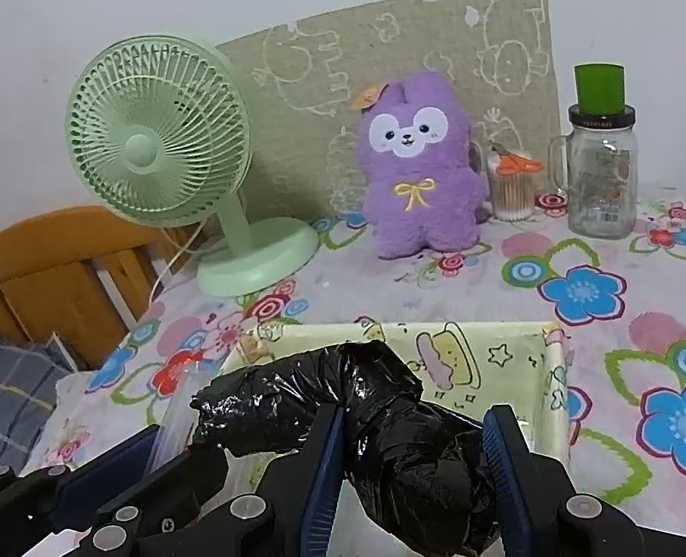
The surface at (101,344) is how far from the camera? Answer: About 37.1 in.
How far is the surface at (162,4) from where the picture was taken? Answer: About 21.6 in.
Distance of the surface at (320,166) from the lens? Answer: About 25.2 in.
i need the depth for the surface at (491,432) Answer: About 4.0 in.
Tell me how far into the scene the surface at (581,124) sits, measured from the camera. Answer: About 15.7 in.
Along the viewing direction, how far away is the surface at (631,450)? Answer: About 9.4 in.
Less than 8.4 in from the camera: is that where the surface at (438,249) is? Answer: No.
How far do you reckon the surface at (320,166) is from the surface at (162,4)? Answer: About 13.6 in.
